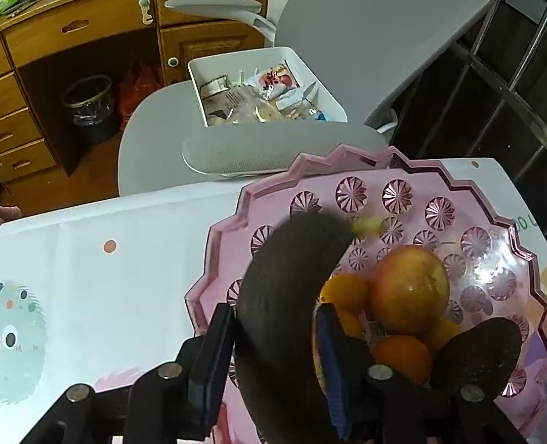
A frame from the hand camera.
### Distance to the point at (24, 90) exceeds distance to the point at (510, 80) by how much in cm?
32.2 centimeters

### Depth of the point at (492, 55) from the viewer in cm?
42.1 centimeters

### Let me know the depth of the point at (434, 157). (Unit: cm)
66.6 centimeters

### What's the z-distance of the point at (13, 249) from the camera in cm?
23.2 centimeters

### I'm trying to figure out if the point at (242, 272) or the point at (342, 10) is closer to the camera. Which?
the point at (242, 272)

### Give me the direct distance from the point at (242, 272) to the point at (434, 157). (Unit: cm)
65.0 centimeters

